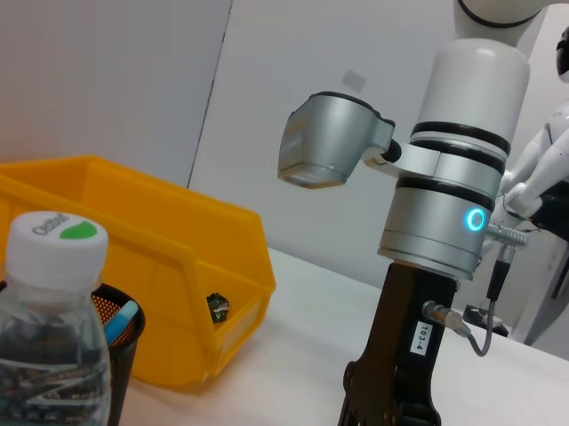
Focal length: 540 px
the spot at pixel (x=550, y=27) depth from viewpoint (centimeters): 226.4
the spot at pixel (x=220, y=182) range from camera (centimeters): 84.0
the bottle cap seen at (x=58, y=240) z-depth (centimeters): 18.1
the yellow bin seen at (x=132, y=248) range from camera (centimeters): 38.3
